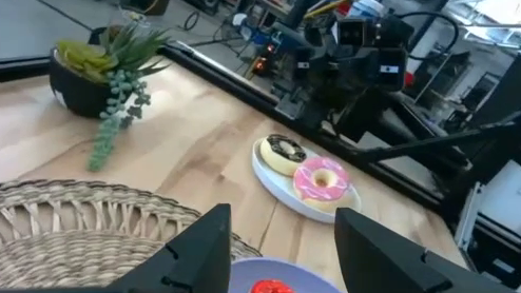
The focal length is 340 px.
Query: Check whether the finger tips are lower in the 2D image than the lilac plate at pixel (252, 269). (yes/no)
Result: No
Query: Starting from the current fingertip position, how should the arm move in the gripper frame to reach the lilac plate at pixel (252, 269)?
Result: Left: 0.01 m, down: 0.13 m and forward: 0.14 m
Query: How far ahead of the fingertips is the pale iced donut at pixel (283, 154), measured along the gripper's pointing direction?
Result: 0.37 m
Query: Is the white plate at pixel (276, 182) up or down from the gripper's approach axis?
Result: Down
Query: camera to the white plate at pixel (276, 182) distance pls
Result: 0.46 m
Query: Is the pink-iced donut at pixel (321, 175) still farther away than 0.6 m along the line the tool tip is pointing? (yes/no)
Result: No
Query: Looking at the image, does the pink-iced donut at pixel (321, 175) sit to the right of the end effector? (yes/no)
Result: Yes
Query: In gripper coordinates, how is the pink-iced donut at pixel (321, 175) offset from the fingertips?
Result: Right: 0.08 m, down: 0.13 m and forward: 0.36 m
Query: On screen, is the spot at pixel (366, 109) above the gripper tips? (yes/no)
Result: Yes
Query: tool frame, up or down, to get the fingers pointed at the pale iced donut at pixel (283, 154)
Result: Down
